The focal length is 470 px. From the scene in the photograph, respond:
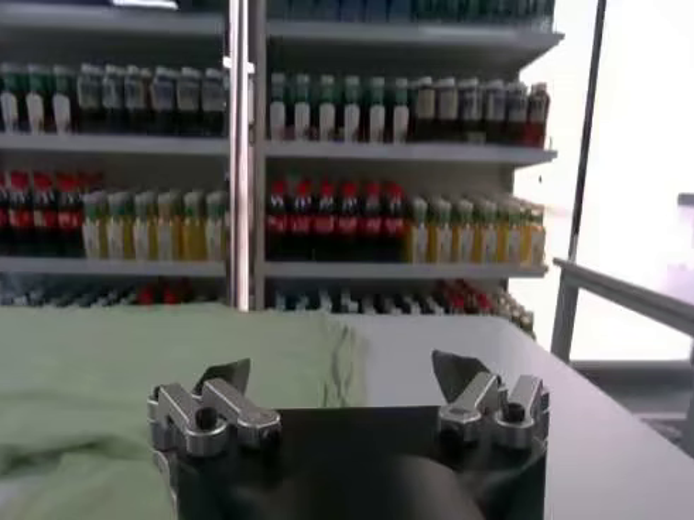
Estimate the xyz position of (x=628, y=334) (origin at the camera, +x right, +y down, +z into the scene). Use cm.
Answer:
(127.7, 33.8, 215.2)

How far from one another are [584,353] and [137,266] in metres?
1.957

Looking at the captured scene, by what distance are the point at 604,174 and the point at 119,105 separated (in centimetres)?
180.4

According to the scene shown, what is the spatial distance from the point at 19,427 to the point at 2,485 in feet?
0.152

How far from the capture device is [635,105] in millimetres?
1858

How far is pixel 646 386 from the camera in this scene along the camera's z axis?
84.13 inches

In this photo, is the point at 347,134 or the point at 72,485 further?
the point at 347,134

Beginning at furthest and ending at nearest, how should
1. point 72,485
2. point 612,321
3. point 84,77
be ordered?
point 612,321, point 84,77, point 72,485

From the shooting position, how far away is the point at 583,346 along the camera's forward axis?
6.986 feet

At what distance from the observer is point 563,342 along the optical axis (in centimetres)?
123.5

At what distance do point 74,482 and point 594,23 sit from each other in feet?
6.317

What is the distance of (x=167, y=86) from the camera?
3.012 feet

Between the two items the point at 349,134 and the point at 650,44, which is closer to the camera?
the point at 349,134

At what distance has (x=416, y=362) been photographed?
0.457 meters

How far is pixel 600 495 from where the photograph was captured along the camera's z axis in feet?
0.943

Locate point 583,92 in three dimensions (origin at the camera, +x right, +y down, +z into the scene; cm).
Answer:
(84.1, -59.7, 169.6)

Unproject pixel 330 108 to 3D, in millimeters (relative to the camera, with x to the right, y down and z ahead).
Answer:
(-35, -303, 939)

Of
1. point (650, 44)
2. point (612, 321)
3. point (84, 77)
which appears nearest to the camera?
point (84, 77)

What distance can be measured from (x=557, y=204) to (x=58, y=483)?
180.2 cm

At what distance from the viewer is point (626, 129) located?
6.173ft

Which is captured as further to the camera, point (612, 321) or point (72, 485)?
point (612, 321)

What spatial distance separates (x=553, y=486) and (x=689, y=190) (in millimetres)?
2256

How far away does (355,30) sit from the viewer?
959 mm
